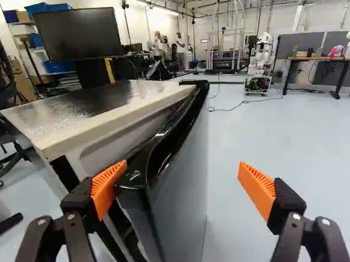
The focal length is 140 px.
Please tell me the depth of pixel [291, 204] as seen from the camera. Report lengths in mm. around 106 mm
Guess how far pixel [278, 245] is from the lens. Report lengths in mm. around 80 mm
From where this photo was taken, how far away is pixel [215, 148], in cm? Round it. around 148 cm
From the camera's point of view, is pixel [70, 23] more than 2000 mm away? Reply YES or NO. YES
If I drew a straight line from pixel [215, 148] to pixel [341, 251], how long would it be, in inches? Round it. around 57 in
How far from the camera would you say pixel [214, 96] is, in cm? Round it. around 327 cm
